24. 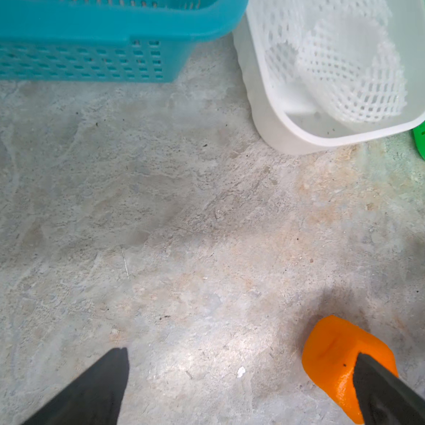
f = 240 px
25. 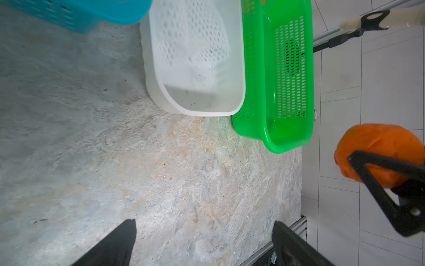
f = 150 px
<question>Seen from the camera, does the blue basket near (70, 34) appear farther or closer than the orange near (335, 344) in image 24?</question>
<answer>closer</answer>
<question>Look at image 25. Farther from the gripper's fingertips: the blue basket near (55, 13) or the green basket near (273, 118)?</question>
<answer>green basket</answer>
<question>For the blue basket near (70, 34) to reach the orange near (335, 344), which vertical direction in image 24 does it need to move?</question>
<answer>down</answer>
